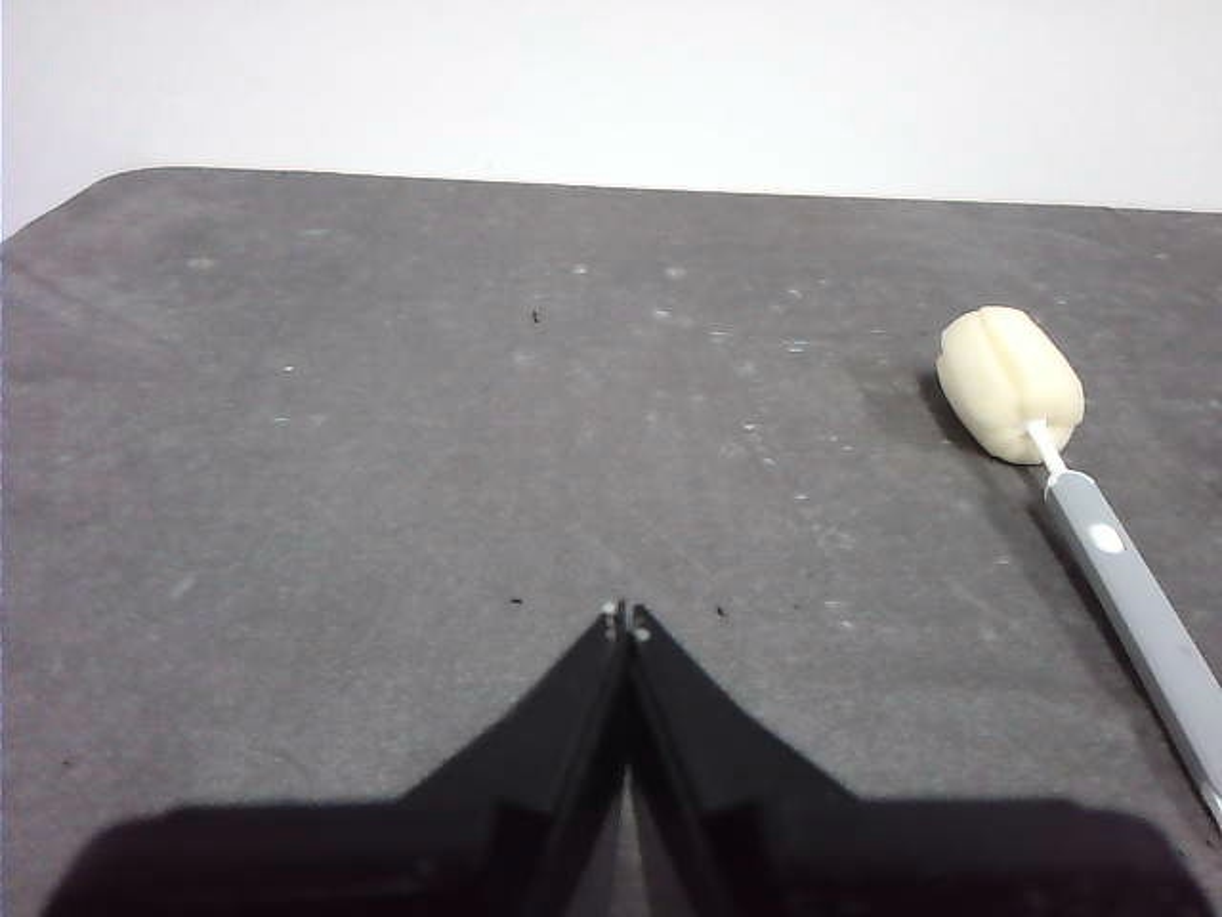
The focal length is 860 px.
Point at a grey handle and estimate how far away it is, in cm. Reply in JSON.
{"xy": [1177, 677], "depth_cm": 27.5}
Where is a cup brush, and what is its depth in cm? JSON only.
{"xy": [1012, 386], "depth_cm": 38.7}
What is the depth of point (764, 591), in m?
0.317
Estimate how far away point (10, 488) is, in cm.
34.0
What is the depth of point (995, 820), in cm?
5.6
